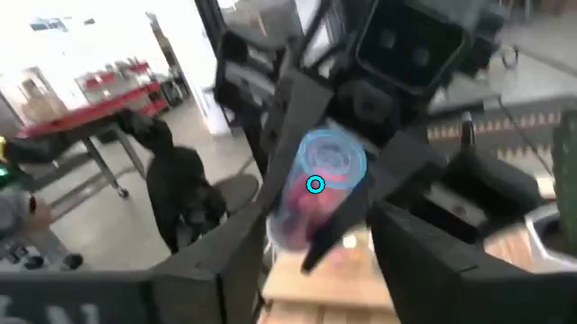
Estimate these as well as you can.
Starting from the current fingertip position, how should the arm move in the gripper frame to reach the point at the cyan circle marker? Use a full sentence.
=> The arm brings its fingertips to the point at the cyan circle marker by translating the gripper 0.004 meters left, 0.019 meters up and 0.016 meters back.
